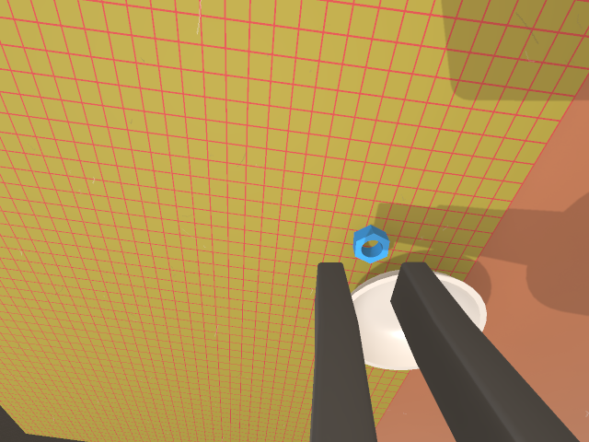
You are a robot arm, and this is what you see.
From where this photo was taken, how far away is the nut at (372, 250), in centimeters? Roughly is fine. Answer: I'd say 14 cm.
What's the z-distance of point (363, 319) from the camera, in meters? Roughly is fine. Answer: That's 0.16 m.
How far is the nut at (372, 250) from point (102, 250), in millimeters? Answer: That's roughly 154 mm.
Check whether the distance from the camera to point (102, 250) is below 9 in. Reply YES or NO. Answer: YES
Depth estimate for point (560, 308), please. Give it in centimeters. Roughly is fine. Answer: Around 15 cm.
